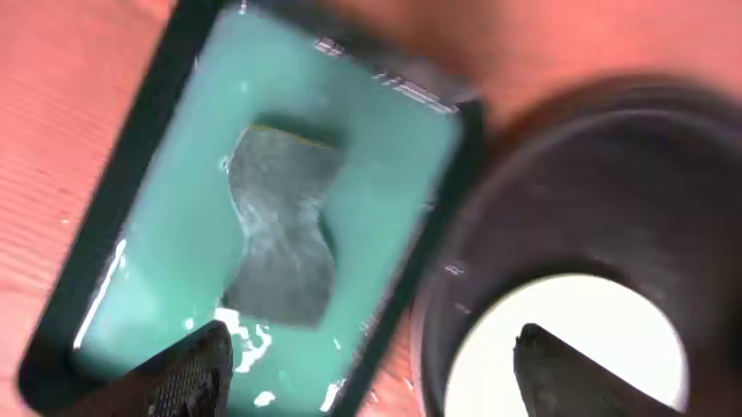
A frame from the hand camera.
[request] Could the gripper sweep through the whole left half of the photo and hit the part of the round tray at pixel (557, 174)?
[reply] No.
[request] If I tell the robot to shift its gripper rightward in the camera frame, will that help it reach the grey sponge at pixel (284, 226)?
[reply] No.
[request] For the slowest grab of the rectangular green tray at pixel (151, 209), should the gripper parked at the right or left edge of the picture be used?
[reply] Right.
